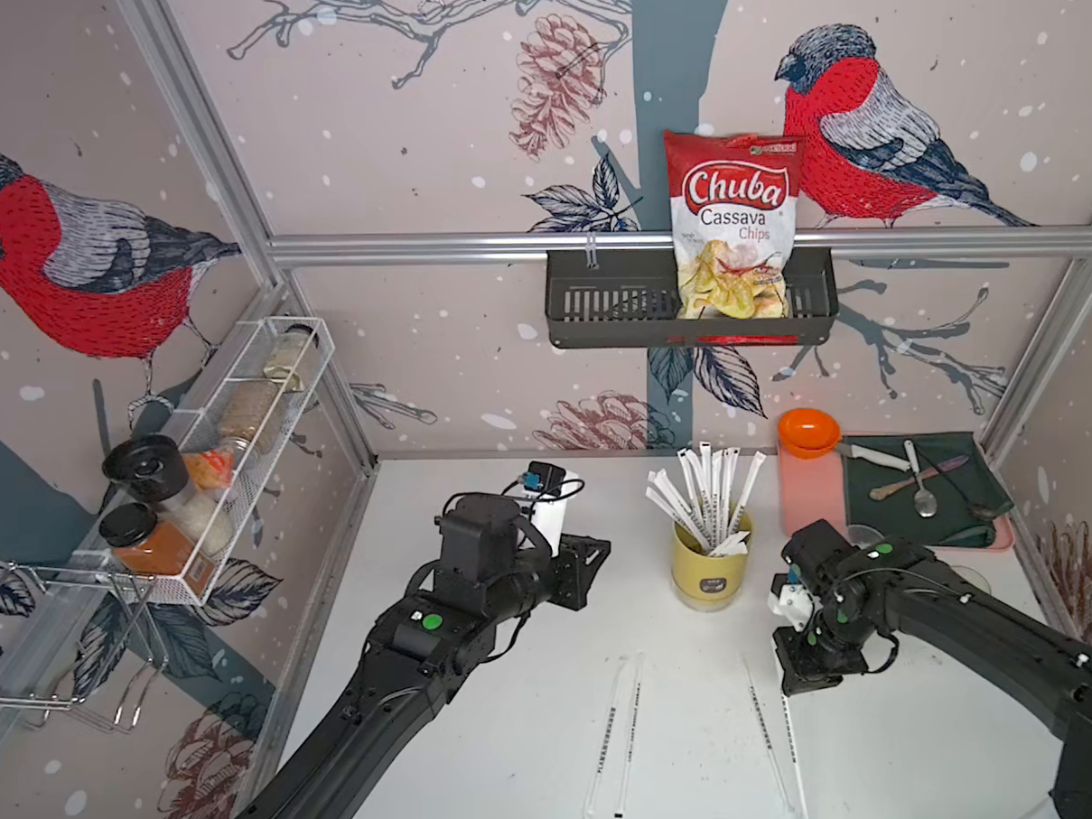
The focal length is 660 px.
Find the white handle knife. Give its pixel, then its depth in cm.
(856, 450), 121.8 cm
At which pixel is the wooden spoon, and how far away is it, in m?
(877, 495), 1.159 m
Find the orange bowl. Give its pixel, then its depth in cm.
(803, 432), 120.4 cm
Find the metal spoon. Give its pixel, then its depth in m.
(926, 504), 1.146 m
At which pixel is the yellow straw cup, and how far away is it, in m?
(704, 582), 0.940 m
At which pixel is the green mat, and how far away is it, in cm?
(951, 494), 115.4 cm
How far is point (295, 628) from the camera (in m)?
1.05
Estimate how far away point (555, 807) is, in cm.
83.6
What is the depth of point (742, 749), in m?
0.88
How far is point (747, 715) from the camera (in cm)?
90.9
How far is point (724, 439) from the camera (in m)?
1.26
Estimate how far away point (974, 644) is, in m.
0.53
